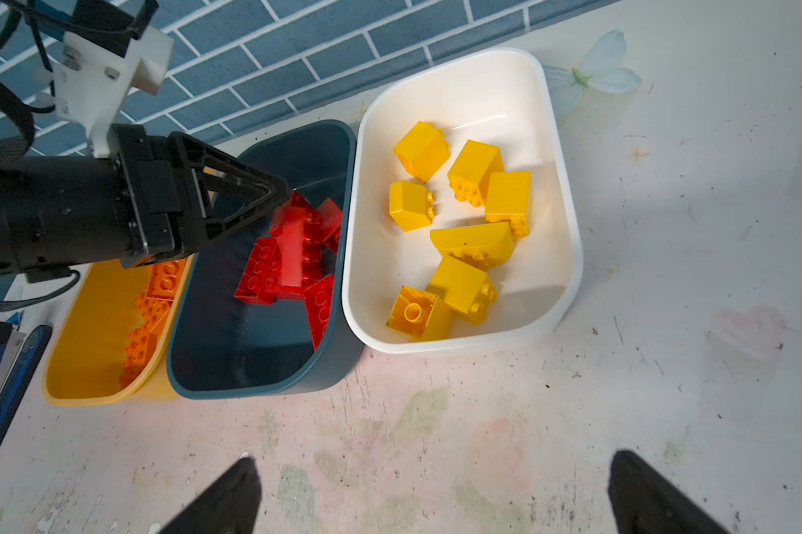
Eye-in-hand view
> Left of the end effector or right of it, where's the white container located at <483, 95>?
Right
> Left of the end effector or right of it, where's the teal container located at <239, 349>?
Left
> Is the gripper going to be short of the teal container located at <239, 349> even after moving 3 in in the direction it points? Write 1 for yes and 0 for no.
1
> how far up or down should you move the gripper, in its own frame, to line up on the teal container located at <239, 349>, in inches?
Down: 5.5 in
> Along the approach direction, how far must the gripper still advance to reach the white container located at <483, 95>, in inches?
12.4 in
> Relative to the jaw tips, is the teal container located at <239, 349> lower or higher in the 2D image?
Higher
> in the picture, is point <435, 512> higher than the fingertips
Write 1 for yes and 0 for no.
0
